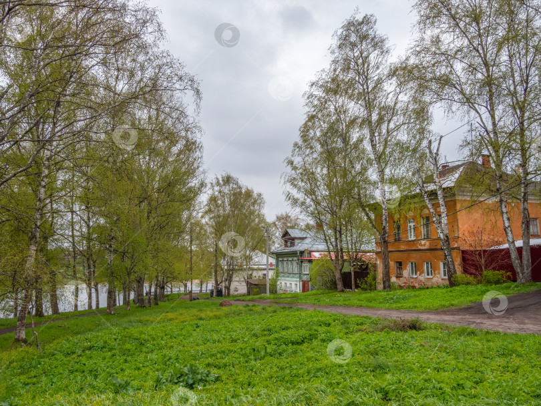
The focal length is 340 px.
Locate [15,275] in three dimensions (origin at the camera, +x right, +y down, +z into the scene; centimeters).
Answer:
(-695, 197, 924)

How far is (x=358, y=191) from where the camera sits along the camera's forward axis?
905 inches

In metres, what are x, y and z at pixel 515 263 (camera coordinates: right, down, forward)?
(12.40, 3.06, 17.20)

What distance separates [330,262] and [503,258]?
469 inches

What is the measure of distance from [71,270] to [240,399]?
12.7 metres

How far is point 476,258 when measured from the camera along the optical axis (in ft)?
71.8

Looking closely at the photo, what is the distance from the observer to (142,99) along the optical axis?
7176 mm

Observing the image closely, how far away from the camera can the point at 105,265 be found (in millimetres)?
18875

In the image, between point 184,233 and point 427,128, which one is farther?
point 184,233

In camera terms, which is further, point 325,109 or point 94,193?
point 325,109

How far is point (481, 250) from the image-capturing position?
70.4 ft

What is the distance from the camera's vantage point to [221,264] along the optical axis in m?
40.1

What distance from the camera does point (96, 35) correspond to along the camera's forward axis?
19.9 feet

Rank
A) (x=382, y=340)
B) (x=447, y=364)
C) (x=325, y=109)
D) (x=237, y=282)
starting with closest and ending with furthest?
(x=447, y=364) < (x=382, y=340) < (x=325, y=109) < (x=237, y=282)

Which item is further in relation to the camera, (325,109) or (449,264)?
(325,109)

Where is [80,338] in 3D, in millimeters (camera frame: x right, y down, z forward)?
(-6009, 4298, 10742)

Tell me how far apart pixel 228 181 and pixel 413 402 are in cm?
3539

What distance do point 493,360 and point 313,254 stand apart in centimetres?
3381

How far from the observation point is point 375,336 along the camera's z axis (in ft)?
27.9

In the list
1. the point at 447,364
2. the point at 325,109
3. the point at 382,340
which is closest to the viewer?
the point at 447,364

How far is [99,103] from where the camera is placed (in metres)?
6.95

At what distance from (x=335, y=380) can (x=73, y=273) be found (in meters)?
13.8

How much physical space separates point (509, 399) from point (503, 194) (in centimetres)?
1646
